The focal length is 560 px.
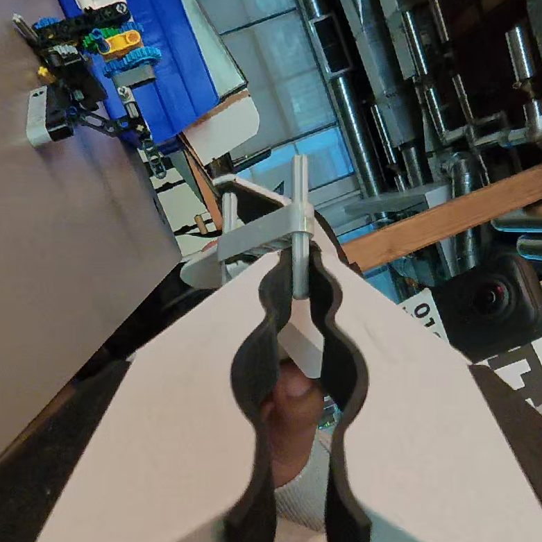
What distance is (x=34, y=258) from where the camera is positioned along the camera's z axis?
0.581ft

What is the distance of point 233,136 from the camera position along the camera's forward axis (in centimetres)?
62.5

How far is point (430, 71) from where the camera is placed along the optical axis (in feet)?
15.506

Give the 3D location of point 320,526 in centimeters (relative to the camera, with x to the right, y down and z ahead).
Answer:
(2.7, 12.8, 26.8)

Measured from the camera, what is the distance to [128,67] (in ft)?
1.062

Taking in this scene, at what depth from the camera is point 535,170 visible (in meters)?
3.118

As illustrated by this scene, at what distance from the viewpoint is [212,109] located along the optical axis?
1.976 feet

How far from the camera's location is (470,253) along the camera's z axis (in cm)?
422.0

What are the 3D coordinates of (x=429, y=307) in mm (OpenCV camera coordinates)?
(88, 21, 296)

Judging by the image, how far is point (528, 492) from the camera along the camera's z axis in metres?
0.069

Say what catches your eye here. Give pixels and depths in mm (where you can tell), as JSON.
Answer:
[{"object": "grey lego beam", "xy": [264, 238]}, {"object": "partly built model", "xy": [84, 75], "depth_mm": 314}, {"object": "thin grey axle", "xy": [298, 198], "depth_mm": 148}]
